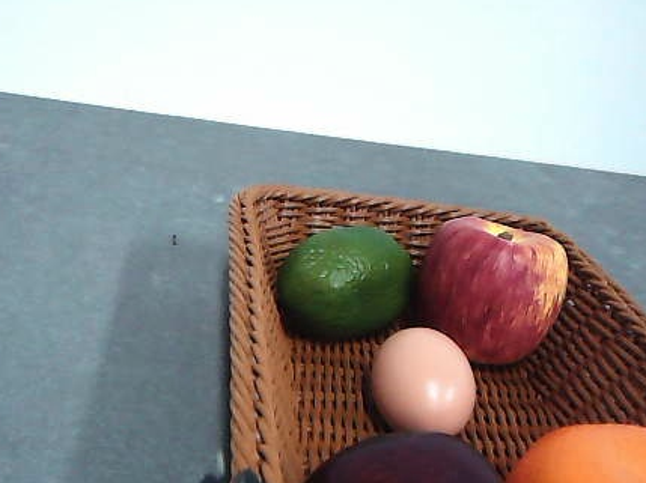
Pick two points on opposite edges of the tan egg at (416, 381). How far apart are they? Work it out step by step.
Physical span ≈ 4.3 cm
Endpoints: (371, 381), (475, 381)
Apparent span = 475 − 371 = 104 px
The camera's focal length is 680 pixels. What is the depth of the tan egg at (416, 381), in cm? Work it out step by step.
Distance from the camera = focal length × physical span / apparent span = 680 × 4.3 / 104 = 28.1 cm
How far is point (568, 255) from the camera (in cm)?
37.8
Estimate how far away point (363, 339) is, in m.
0.376
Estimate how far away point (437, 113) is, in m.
0.721
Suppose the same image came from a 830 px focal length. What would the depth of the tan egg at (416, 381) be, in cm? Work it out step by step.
Distance from the camera = focal length × physical span / apparent span = 830 × 4.3 / 104 = 34.3 cm
